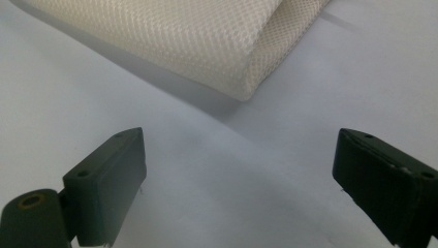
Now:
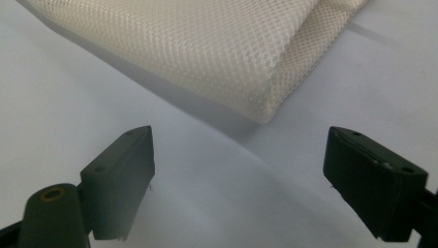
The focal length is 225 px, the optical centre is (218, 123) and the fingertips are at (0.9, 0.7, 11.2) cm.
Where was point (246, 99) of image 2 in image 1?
[226, 76]
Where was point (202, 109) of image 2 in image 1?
[189, 92]
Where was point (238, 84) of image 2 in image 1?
[218, 61]
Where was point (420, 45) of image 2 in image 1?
[384, 34]
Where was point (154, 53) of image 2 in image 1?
[136, 33]
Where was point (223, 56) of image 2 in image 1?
[204, 34]
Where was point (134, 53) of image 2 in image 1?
[116, 33]
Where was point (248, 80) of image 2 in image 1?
[228, 56]
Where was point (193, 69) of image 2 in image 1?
[175, 48]
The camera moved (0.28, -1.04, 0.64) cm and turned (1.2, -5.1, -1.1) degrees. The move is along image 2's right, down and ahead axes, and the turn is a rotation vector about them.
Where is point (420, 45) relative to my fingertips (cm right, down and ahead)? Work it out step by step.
In image 1: (384, 34)
Lens distortion: small
Corrected for the turn = (384, 34) rotated by (-1.2, 5.1, 1.1) degrees = (417, 37)
Shift in y = 37 - 45 = -8 px, too small to triangulate
Estimated depth: about 18.0 cm
Right of the camera: about 16.3 cm
Down from the camera: about -6.3 cm
From the fingertips = (right, down, depth) - fingertips = (16.3, -6.3, 18.0) - (0.9, 0.7, 11.2) = (15.4, -7.0, 6.8) cm
Between the fingers? no
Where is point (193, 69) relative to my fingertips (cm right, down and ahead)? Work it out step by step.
In image 1: (175, 48)
Lens distortion: small
Corrected for the turn = (175, 48) rotated by (-1.2, 5.1, 1.1) degrees = (197, 54)
Shift in y = 54 - 69 = -15 px
Pixels from centre = 54 - 123 = -69 px
Depth = (focal length * move down - pixels from centre * move ahead) / shift = (225 * (-1.04) - (-69) * 0.64) / (-15) = (-234 - (-44.16)) / (-15) = -189.84 / (-15) = 12.7 cm
Right of the camera = (x - centre x) * depth / focal length = (193 - 218) * 12.7 / 225 = -1.4 cm
Down from the camera = (y - centre y) * depth / focal length = (69 - 123) * 12.7 / 225 = -3.0 cm
From the fingertips = (right, down, depth) - fingertips = (-1.4, -3.0, 12.7) - (0.9, 0.7, 11.2) = (-2.3, -3.7, 1.5) cm
Between the fingers? no
